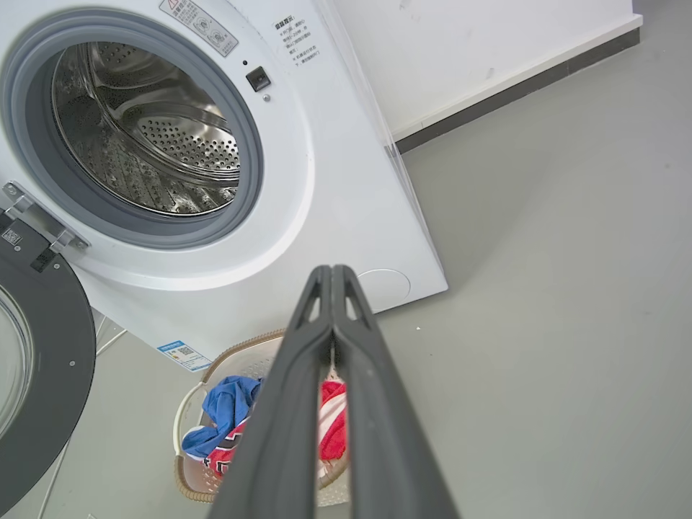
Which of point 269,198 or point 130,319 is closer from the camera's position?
point 269,198

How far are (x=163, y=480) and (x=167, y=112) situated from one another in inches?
30.86

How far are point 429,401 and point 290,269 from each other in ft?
1.007

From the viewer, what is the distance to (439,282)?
63.8 cm

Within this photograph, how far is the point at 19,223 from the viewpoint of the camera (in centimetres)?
48.5

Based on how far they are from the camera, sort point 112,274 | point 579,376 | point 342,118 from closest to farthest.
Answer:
1. point 342,118
2. point 579,376
3. point 112,274

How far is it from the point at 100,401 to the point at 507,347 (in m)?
1.072

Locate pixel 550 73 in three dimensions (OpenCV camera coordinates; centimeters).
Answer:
(54.2, -49.4, 96.2)

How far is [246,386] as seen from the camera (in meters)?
0.566

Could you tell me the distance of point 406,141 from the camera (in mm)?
1073

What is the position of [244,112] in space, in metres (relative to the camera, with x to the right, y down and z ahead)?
(-0.127, -0.181, 0.433)

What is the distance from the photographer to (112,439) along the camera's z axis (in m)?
0.846

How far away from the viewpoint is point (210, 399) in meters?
0.544

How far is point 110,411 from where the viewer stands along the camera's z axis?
3.019 ft

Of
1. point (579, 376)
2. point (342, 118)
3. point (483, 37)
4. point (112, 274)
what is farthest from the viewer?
point (483, 37)

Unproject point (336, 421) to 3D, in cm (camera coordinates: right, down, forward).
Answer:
(-1.6, 24.6, 54.1)

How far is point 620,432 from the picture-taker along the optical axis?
440 mm

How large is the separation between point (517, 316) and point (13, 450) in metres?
0.771

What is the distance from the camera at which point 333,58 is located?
0.380 metres

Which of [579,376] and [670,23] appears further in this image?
[670,23]

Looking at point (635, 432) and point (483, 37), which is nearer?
point (635, 432)

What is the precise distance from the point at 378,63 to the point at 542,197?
20.95 inches

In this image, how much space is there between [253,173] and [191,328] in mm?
374
